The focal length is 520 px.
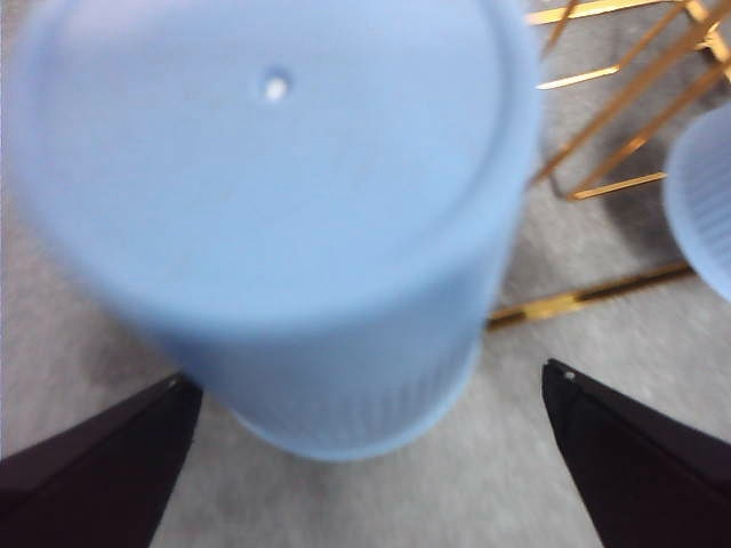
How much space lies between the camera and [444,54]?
0.198ft

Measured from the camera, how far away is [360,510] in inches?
7.38

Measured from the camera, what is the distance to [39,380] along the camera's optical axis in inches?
7.56

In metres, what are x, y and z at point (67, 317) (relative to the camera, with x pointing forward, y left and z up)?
(0.198, 0.116, -0.016)

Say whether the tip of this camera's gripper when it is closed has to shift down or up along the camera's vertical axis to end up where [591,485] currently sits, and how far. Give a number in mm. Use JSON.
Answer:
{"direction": "down", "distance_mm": 18}

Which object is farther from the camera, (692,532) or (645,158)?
(645,158)

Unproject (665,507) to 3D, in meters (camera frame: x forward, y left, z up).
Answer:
(0.088, -0.049, -0.040)

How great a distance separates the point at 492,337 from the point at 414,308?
15.1 centimetres

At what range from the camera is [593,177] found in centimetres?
21.9

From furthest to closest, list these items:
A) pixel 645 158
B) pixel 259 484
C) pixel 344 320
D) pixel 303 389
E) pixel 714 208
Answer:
1. pixel 645 158
2. pixel 259 484
3. pixel 714 208
4. pixel 303 389
5. pixel 344 320

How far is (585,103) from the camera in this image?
0.23 m

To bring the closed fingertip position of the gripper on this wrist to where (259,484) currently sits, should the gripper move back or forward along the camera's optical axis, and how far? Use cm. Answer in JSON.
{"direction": "forward", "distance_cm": 5.5}

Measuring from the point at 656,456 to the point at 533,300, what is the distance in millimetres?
122

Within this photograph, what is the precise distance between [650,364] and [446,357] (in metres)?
0.15

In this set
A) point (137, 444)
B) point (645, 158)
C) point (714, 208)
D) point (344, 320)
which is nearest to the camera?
point (344, 320)

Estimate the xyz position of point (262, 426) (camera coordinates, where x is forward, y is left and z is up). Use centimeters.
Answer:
(13.4, 2.9, -3.9)

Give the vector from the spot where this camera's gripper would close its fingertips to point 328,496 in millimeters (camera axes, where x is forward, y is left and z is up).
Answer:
(56, 16, -53)

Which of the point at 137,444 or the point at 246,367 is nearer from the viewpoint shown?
the point at 246,367

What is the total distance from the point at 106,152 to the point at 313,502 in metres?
0.16

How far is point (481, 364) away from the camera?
202 mm

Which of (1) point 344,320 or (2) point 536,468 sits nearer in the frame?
(1) point 344,320

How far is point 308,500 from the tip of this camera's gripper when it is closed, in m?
0.08

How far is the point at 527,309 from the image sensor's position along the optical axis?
0.21m

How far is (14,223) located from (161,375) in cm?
8.6

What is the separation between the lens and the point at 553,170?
223 mm

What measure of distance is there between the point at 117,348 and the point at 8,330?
0.04 meters

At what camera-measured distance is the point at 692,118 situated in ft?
0.77
